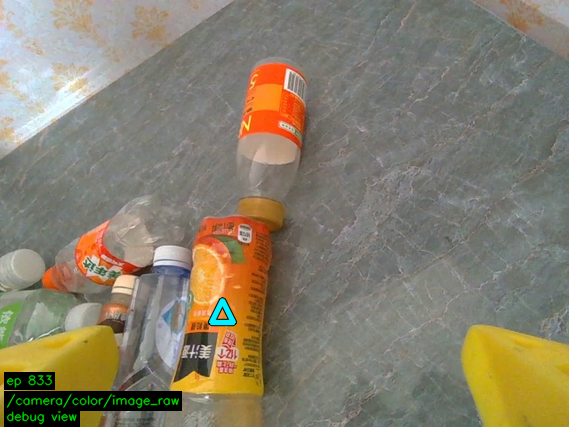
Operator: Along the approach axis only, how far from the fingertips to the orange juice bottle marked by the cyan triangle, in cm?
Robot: 11.3
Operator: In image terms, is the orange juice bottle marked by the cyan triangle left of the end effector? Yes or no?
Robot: yes
